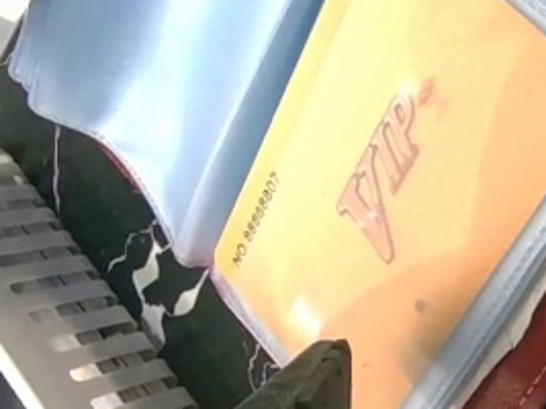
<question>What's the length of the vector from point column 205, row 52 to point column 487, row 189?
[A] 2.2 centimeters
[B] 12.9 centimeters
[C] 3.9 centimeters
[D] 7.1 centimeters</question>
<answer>[D] 7.1 centimeters</answer>
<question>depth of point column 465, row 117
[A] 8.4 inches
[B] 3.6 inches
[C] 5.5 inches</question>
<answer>[C] 5.5 inches</answer>
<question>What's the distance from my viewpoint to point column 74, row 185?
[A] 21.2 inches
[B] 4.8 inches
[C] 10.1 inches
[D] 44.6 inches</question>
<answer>[C] 10.1 inches</answer>
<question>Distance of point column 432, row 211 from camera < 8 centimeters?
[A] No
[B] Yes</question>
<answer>[A] No</answer>
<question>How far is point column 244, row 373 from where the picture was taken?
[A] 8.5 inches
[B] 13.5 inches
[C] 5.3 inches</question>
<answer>[A] 8.5 inches</answer>
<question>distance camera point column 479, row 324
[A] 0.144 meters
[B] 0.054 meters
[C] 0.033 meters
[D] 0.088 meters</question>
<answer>[A] 0.144 meters</answer>
